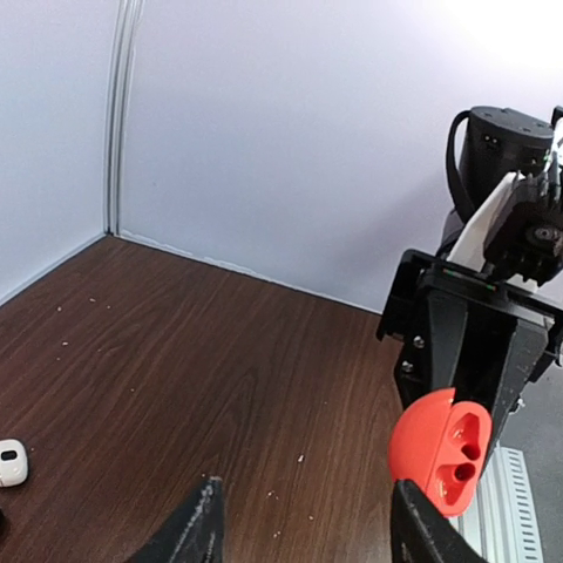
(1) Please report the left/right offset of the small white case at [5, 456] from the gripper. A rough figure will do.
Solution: 30 cm left, roughly.
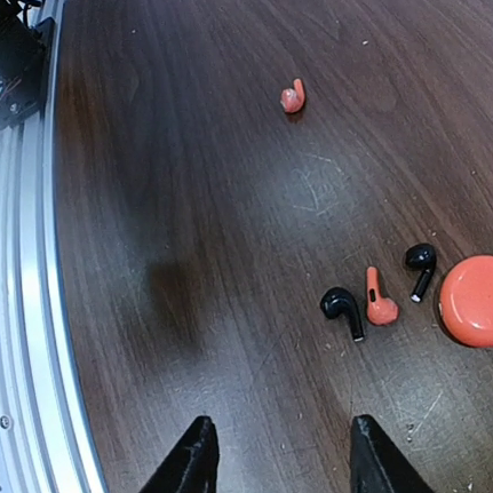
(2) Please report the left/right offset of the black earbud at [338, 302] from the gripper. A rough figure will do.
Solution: 3 cm right, roughly.
